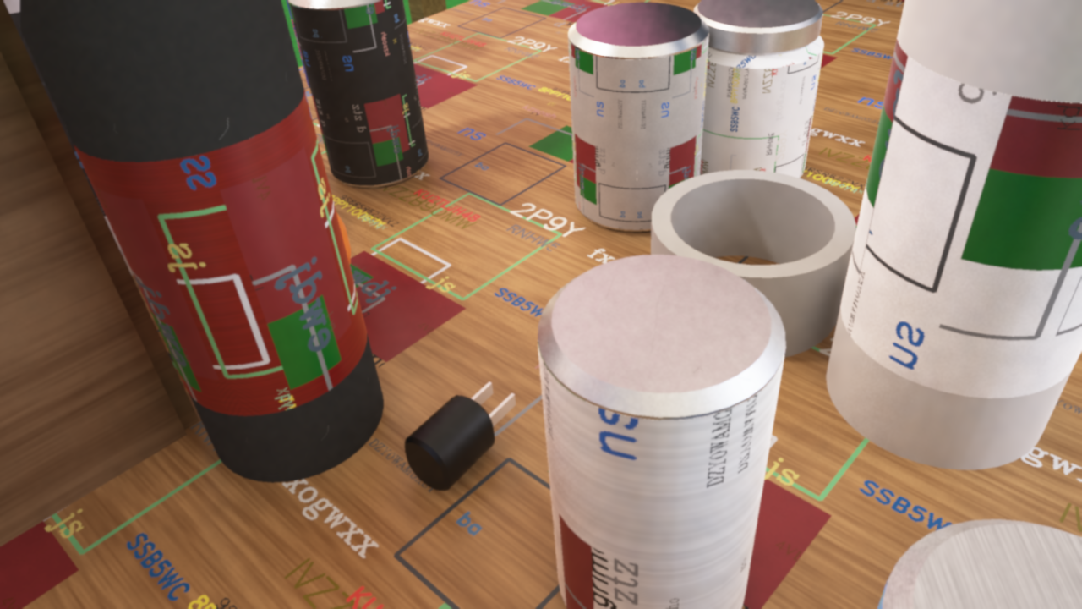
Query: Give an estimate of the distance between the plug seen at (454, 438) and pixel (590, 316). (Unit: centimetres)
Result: approximately 12.1 cm
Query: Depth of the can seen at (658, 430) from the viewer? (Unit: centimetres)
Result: approximately 19.6 cm
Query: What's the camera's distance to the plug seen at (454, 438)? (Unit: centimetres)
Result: approximately 31.8 cm
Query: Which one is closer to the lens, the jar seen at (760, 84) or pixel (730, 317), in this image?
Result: pixel (730, 317)
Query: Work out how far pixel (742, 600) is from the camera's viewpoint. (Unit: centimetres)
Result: approximately 27.2 cm
